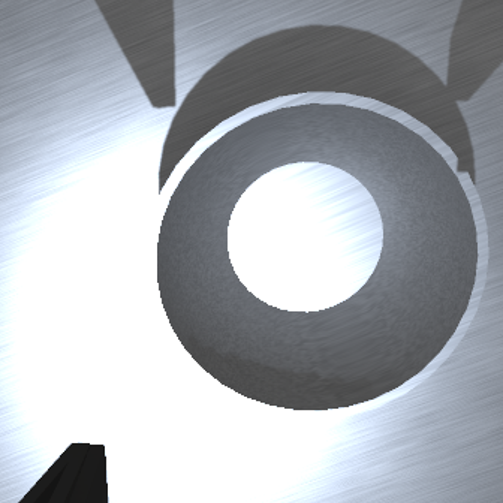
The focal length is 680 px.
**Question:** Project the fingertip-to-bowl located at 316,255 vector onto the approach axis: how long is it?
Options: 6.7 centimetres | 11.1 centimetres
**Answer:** 11.1 centimetres

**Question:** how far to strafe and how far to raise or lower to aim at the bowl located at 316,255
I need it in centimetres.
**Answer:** 1.1 centimetres right, then 0.2 centimetres up

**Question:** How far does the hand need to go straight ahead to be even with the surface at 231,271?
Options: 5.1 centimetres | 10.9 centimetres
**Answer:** 10.9 centimetres

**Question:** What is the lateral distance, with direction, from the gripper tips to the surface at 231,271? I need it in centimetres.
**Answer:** 1.6 centimetres left

